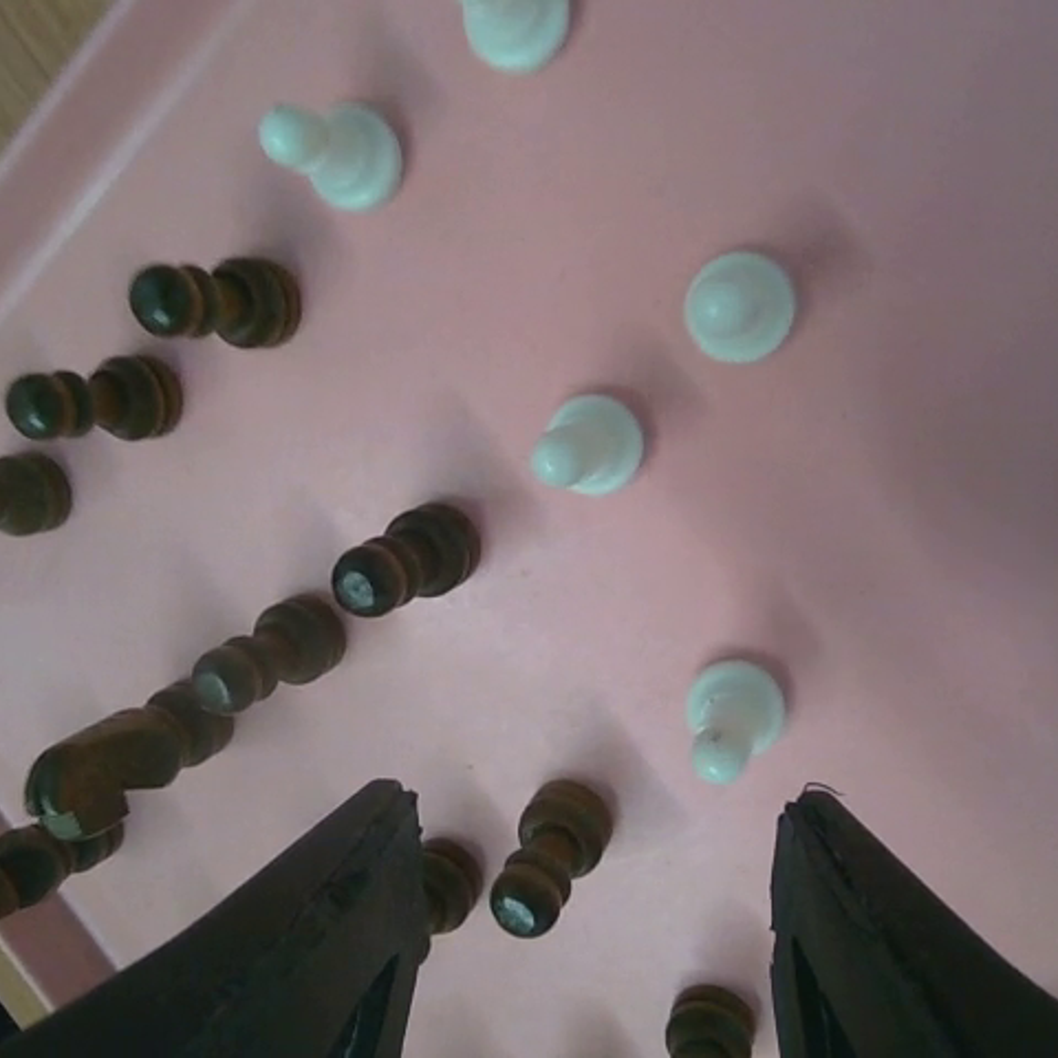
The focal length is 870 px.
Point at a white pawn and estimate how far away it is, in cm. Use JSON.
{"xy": [342, 148], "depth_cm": 13.0}
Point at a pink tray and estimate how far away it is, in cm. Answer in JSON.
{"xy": [995, 508], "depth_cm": 12.5}
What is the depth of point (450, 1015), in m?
0.173
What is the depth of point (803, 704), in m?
0.139
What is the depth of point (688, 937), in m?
0.154
